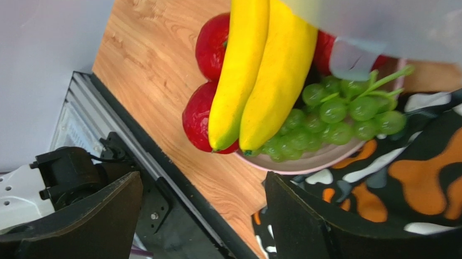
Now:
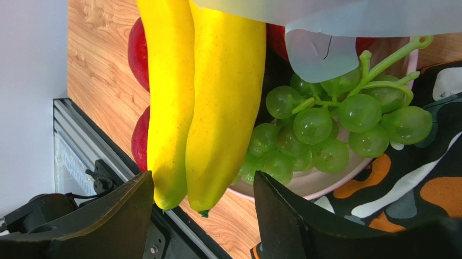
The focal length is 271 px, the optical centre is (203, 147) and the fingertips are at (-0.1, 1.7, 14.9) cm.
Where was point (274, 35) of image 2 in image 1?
[319, 49]
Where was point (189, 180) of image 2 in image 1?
[243, 128]
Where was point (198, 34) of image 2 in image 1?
[271, 38]
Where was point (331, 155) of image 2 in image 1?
[341, 132]
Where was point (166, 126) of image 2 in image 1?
[232, 92]
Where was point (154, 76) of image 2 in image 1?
[230, 59]
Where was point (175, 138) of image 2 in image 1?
[237, 100]
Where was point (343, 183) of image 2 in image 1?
[340, 159]
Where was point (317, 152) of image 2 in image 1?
[332, 129]
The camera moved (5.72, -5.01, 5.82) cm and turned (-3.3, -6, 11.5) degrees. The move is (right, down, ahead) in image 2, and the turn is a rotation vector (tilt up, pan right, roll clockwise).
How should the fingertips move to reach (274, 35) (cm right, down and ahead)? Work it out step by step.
Same point in image 1: (319, 49)
Lens distortion: small
Corrected for the turn = (319, 49) rotated by (3.3, 6, -11.5) degrees = (332, 0)
Shift in x = 332 - 274 = 58 px
Pixels from centre = 332 - 203 = 129 px
Depth = (focal length * move right - pixels from centre * move ahead) / shift = (271 * 5.72 - 129 * 5.82) / 58 = (1550.12 - 750.78) / 58 = 799.34 / 58 = 13.8 cm
Right of the camera = (x - centre x) * depth / focal length = (274 - 203) * 13.8 / 271 = 3.6 cm
Down from the camera = (y - centre y) * depth / focal length = (35 - 147) * 13.8 / 271 = -5.7 cm
Offset = (right, down, depth) - fingertips = (3.6, -5.7, 13.8) - (-0.1, 1.7, 14.9) = (3.7, -7.4, -1.1) cm
Between the fingers? no
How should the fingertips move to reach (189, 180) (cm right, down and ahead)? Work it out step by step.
Same point in image 1: (243, 128)
Lens distortion: small
Corrected for the turn = (243, 128) rotated by (3.3, 6, -11.5) degrees = (266, 101)
Shift in y = 101 - 180 = -79 px
Pixels from centre = 101 - 147 = -46 px
Depth = (focal length * move down - pixels from centre * move ahead) / shift = (271 * (-5.01) - (-46) * 5.82) / (-79) = (-1357.71 - (-267.72)) / (-79) = -1089.99 / (-79) = 13.8 cm
Right of the camera = (x - centre x) * depth / focal length = (189 - 203) * 13.8 / 271 = -0.7 cm
Down from the camera = (y - centre y) * depth / focal length = (180 - 147) * 13.8 / 271 = 1.7 cm
Offset = (right, down, depth) - fingertips = (-0.7, 1.7, 13.8) - (-0.1, 1.7, 14.9) = (-0.6, 0.0, -1.1) cm
Between the fingers? yes
